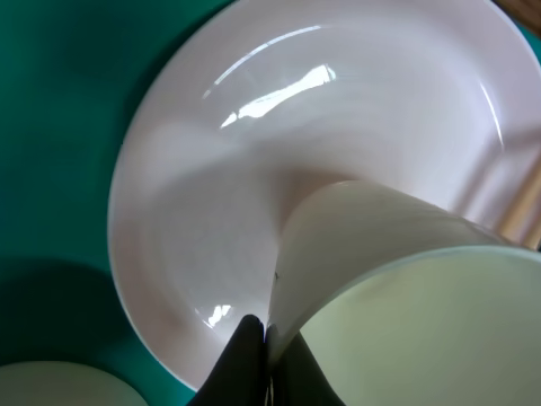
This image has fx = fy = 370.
At which pixel can you see a bowl, and how far away, in centimeters?
x=30, y=387, 14.2 cm
Give me the depth of the plate at x=278, y=147. Use centimeters. Tell me briefly.
Maybe 14.6 cm.
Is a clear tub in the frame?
no
